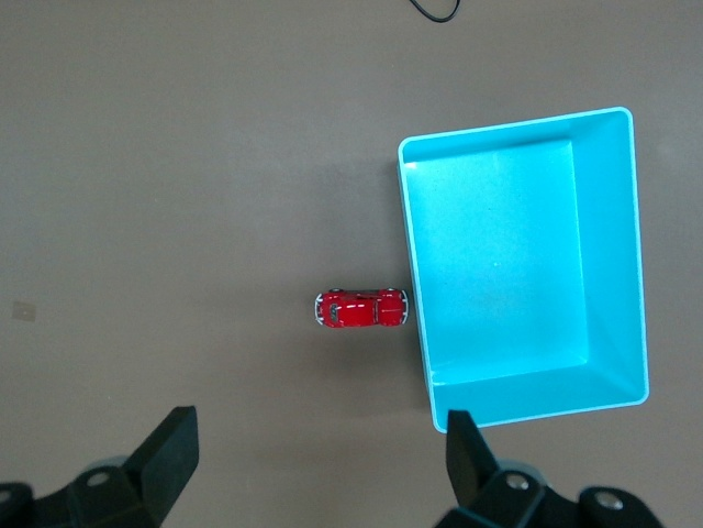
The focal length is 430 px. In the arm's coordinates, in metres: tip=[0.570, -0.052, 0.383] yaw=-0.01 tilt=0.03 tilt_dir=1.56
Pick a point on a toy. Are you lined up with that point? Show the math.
Toy: pixel (341, 308)
Going straight down, the gripper lands at: (343, 285)
Error right in the picture ≈ -0.003 m
Error up in the picture ≈ -0.022 m
Picture right, in the arm's axes = (cos(yaw), sin(yaw)) = (cos(-0.01), sin(-0.01)) = (1.000, -0.010)
Picture up, in the arm's axes = (-sin(yaw), cos(yaw)) = (0.010, 1.000)
Move = error right · picture right + error up · picture up = -0.003 · (1.000, -0.010) + (-0.022) · (0.010, 1.000) = (-0.003, -0.022) m
New position = tip + move = (0.570, -0.052) + (-0.003, -0.022) = (0.567, -0.074) m
Length of the move = √((-0.003)² + (-0.022)²) = 0.022 m
Lined up (within 0.02 m)? 0.022 ≥ 0.02, so no
